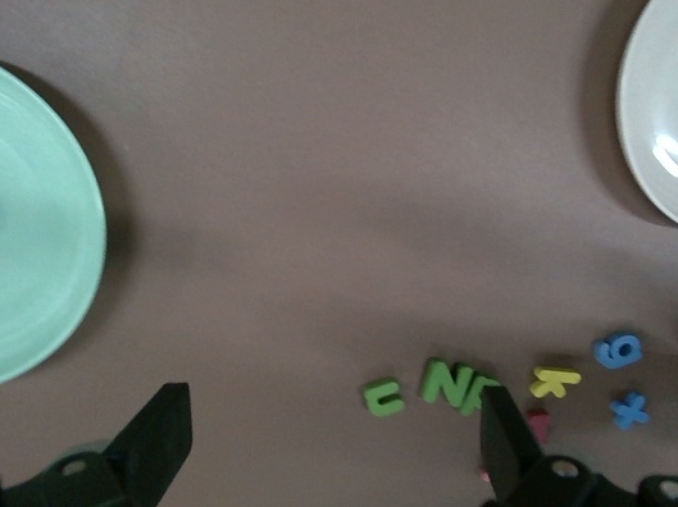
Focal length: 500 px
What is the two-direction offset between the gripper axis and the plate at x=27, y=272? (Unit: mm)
left: 195 / up: 22
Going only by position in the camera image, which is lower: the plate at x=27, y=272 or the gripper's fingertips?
the gripper's fingertips
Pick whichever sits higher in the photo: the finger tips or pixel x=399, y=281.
pixel x=399, y=281
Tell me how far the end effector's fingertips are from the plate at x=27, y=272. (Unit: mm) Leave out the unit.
239
